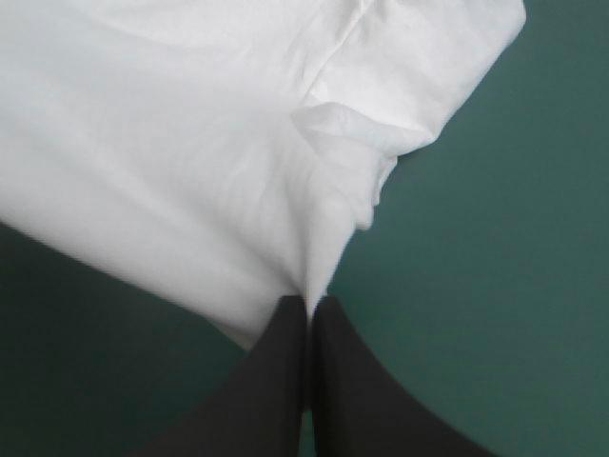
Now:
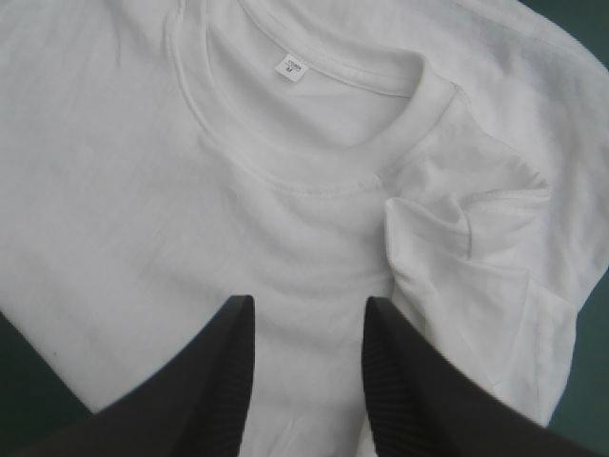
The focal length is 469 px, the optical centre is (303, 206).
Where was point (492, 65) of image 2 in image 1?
out of view
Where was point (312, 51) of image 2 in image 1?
out of view
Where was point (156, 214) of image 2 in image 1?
out of view
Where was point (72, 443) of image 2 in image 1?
on the gripper
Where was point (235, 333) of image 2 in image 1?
on the gripper
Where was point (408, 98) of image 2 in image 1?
out of view
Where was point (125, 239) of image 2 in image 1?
out of view
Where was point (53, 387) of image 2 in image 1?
out of view
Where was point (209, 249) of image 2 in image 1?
out of view
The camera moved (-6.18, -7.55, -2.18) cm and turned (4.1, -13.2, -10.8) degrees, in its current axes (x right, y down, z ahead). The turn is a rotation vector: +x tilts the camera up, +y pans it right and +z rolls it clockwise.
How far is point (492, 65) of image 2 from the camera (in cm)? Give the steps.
Match in image 1: out of view, so can't triangulate
Depth by eye ≈ 26.2 cm
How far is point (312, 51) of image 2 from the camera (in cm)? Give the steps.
Match in image 1: out of view, so can't triangulate
Depth by eye ≈ 27.9 cm
